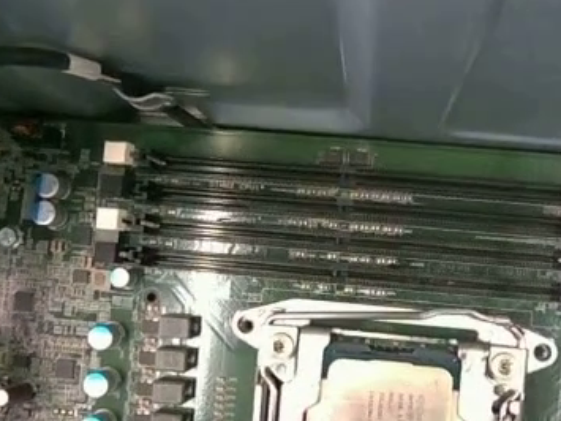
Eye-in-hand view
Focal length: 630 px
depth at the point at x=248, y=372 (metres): 0.203
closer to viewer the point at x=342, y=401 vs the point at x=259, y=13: point at x=259, y=13
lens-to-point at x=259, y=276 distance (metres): 0.205
